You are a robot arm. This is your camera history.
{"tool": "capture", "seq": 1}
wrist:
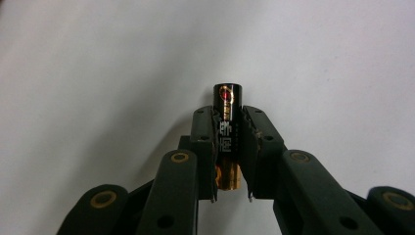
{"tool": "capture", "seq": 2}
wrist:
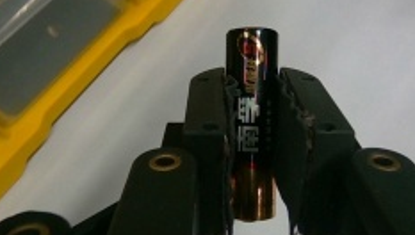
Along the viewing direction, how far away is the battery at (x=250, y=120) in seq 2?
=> Around 93 millimeters.
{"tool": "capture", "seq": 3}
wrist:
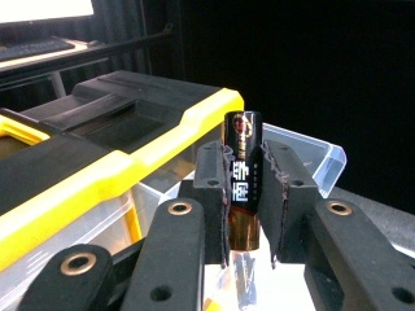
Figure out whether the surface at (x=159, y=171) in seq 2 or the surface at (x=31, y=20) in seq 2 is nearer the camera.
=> The surface at (x=159, y=171) in seq 2.
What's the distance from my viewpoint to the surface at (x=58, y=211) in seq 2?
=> Around 236 millimeters.
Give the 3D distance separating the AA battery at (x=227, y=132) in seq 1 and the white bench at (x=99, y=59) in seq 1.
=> Around 84 millimeters.
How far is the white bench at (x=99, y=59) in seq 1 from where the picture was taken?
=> Around 118 millimeters.
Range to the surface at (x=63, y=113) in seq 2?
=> Around 263 millimeters.
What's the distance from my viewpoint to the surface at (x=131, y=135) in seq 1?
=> Around 114 millimeters.
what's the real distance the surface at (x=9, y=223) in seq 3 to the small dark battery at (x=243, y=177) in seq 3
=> Around 102 millimeters.
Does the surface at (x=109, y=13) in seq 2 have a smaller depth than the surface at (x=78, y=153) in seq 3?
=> No.
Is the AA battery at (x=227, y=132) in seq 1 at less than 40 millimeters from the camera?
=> No.
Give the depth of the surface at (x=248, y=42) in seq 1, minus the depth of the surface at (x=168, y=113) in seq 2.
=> -144 millimeters.
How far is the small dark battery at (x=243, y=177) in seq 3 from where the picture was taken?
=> Around 97 millimeters.
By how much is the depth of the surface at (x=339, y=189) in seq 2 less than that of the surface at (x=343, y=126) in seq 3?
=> 1101 millimeters.
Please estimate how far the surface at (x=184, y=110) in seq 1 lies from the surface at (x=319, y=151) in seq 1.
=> Around 75 millimeters.
